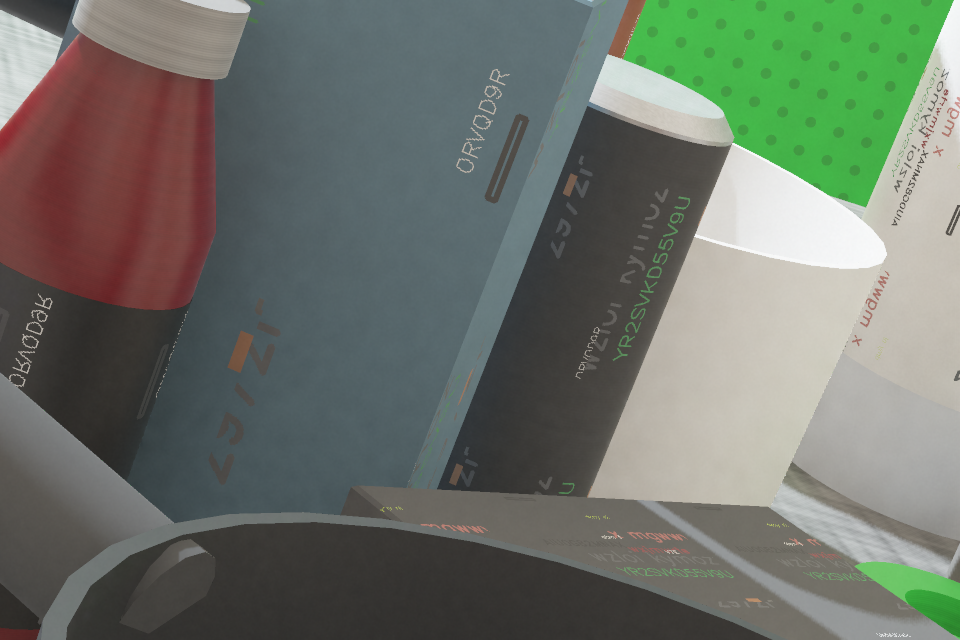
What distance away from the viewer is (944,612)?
29.07 inches

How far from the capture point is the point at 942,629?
1.836 feet

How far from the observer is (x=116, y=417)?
19.95 inches

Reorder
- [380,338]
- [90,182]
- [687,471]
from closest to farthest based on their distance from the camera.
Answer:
[90,182], [380,338], [687,471]

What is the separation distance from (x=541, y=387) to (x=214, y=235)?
0.380 feet

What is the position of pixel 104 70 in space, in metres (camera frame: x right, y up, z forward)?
(-0.068, 0.045, 0.491)

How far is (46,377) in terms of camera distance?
1.629 ft

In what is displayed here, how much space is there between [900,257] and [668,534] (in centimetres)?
32.1

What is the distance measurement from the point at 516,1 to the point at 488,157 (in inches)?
1.19

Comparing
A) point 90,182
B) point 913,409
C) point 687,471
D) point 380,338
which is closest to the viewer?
point 90,182

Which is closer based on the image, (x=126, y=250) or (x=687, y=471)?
(x=126, y=250)

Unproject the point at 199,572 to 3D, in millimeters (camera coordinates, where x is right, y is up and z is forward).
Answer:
(-38, -34, 372)

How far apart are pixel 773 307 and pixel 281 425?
0.192 meters

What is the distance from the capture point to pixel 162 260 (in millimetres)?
497

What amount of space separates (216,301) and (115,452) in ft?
0.136

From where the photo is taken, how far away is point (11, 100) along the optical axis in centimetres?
94.7

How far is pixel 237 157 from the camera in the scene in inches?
20.85

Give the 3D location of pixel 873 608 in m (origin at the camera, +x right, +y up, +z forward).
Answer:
(0.080, -0.059, 0.556)

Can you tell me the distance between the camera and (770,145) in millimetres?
3108

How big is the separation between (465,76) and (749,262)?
0.593 ft

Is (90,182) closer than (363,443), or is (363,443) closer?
(90,182)

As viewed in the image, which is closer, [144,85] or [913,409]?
[144,85]

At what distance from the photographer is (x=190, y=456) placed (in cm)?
54.4
